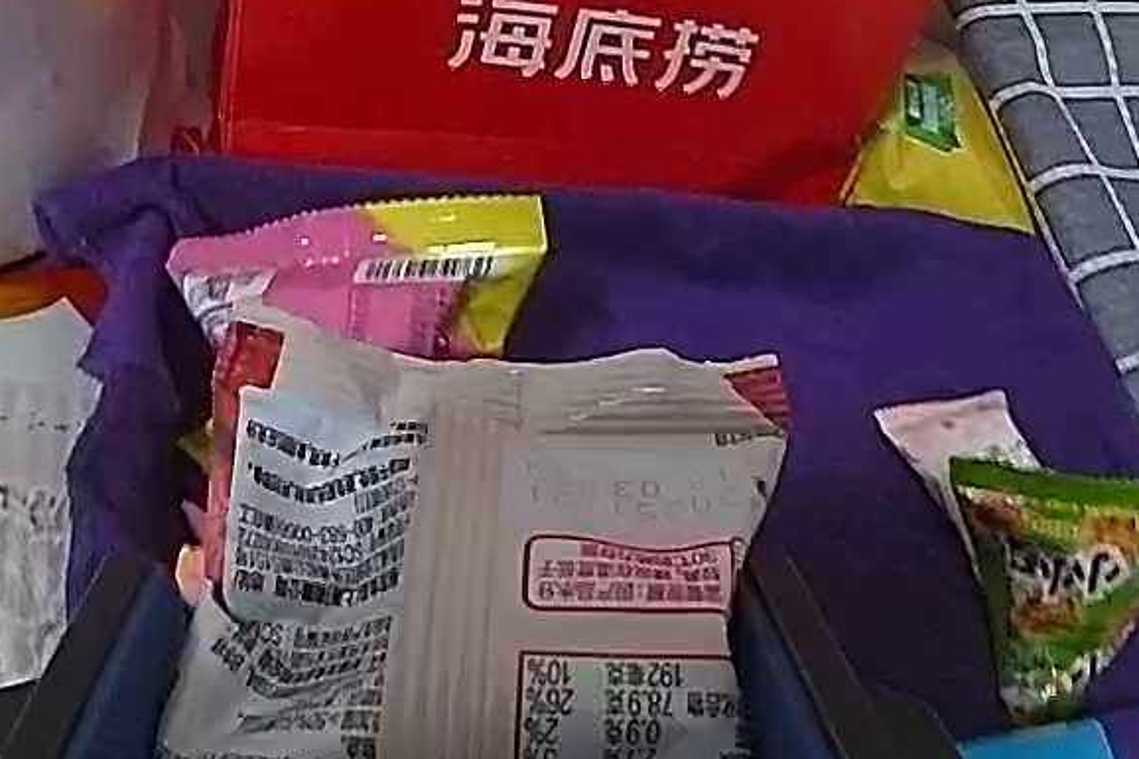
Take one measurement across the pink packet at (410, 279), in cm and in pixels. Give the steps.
Physical size ≈ 9.2 cm
Opposite edges: (185, 289), (535, 275)
Size in pixels = √((535 − 185)² + (289 − 275)²) = 350 px
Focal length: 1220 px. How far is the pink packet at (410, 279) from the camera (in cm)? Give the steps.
Distance = focal length × physical size ÷ size in pixels = 1220 × 9.2 ÷ 350 = 32.1 cm
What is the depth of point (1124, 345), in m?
0.39
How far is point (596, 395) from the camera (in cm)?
11.5
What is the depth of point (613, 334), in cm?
39.3
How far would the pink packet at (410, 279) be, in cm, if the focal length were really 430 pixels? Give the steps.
Distance = focal length × physical size ÷ size in pixels = 430 × 9.2 ÷ 350 = 11.3 cm
